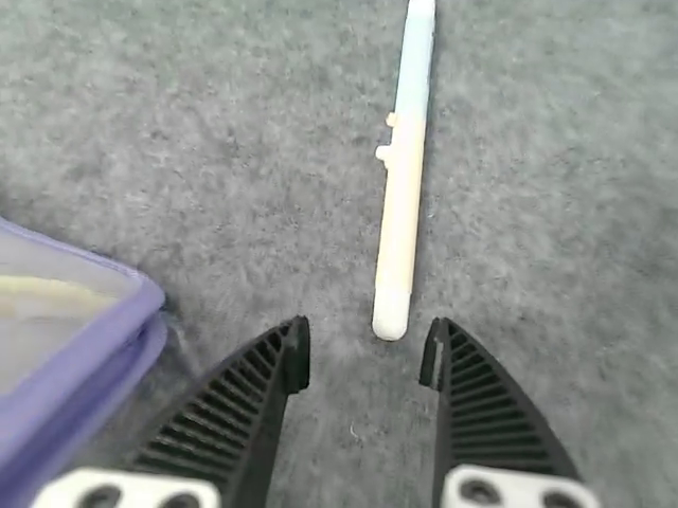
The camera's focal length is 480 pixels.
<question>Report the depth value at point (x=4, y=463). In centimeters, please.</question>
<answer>around 9.2 cm</answer>
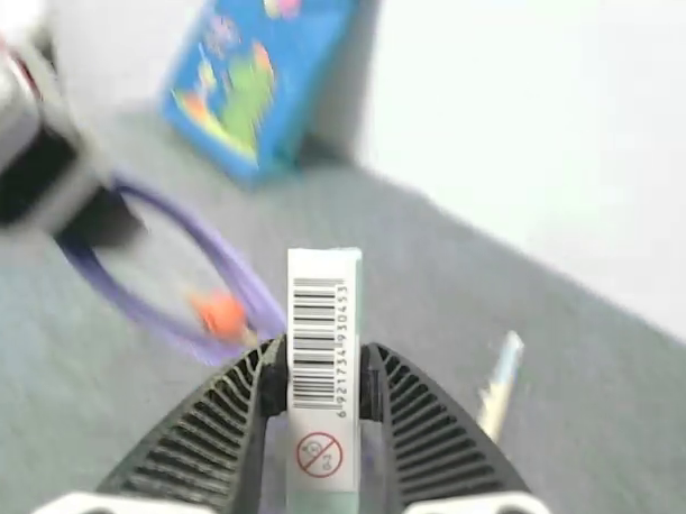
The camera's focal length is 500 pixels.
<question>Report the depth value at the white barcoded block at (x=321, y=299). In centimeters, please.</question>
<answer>around 12.1 cm</answer>
